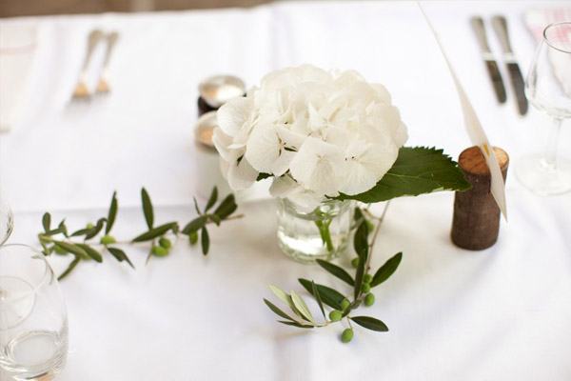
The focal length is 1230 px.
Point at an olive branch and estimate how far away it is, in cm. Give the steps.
Position in the image: (154, 234)
Endpoints: (42, 248), (242, 215)
Size in the image = sqrt((242 - 42)^2 + (248 - 215)^2) = 203 px
Actual size ≈ 21.2 cm
Distance = focal length * actual size / size in the image = 1230 * 21.2 / 203 = 128.5 cm
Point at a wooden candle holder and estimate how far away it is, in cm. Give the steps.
Position in the image: (477, 202)
Endpoints: (472, 250), (479, 148)
Size in the image = sqrt((479 - 472)^2 + (250 - 148)^2) = 102 px
Actual size ≈ 10.3 cm
Distance = focal length * actual size / size in the image = 1230 * 10.3 / 102 = 124.2 cm
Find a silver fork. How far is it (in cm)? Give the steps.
Position in the image: (83, 73)
Endpoints: (78, 98), (96, 30)
Size in the image = sqrt((96 - 78)^2 + (98 - 30)^2) = 70 px
Actual size ≈ 8.7 cm
Distance = focal length * actual size / size in the image = 1230 * 8.7 / 70 = 152.9 cm
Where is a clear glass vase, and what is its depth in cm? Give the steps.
Position in the image: (314, 230)
Endpoints: (278, 234), (350, 225)
Size in the image = sqrt((350 - 278)^2 + (234 - 225)^2) = 73 px
Actual size ≈ 7.4 cm
Distance = focal length * actual size / size in the image = 1230 * 7.4 / 73 = 124.7 cm
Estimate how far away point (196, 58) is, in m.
1.587
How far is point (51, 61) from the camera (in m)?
1.579
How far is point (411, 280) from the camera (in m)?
1.244
